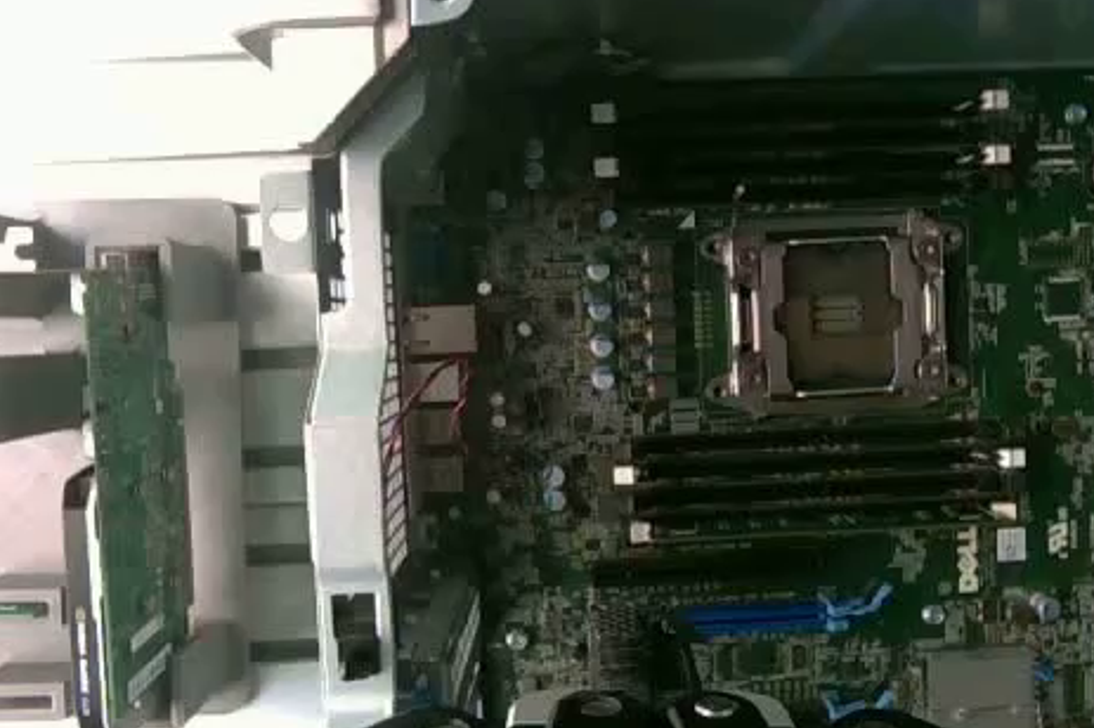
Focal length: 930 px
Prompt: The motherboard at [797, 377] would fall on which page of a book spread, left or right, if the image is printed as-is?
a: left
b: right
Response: b

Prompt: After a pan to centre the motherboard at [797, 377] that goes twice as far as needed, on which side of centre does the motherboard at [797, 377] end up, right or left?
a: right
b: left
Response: b

